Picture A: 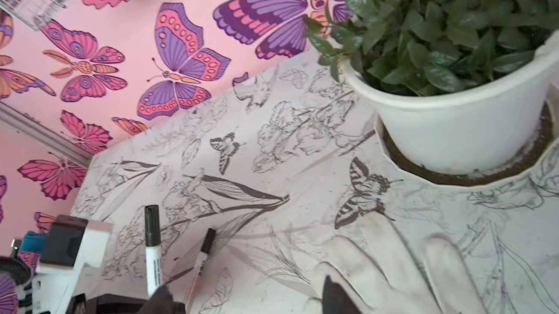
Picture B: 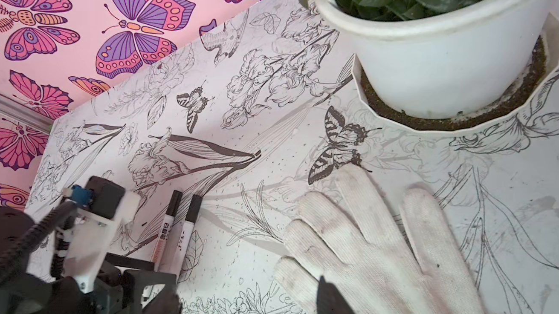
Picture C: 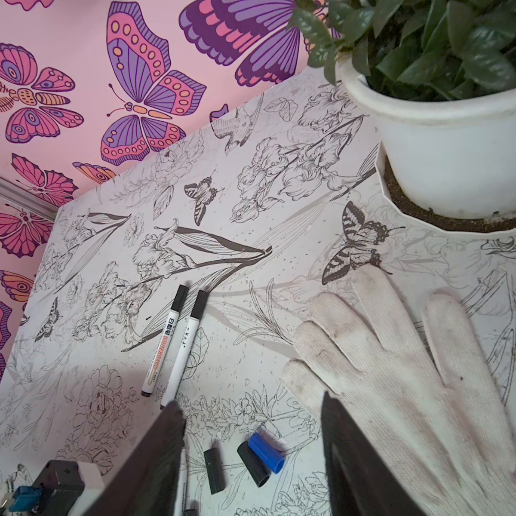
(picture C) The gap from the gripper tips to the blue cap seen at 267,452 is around 7.9 in.
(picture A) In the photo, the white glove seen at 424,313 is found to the right of the gripper.
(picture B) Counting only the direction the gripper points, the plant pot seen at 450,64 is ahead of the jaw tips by 5.5 in.
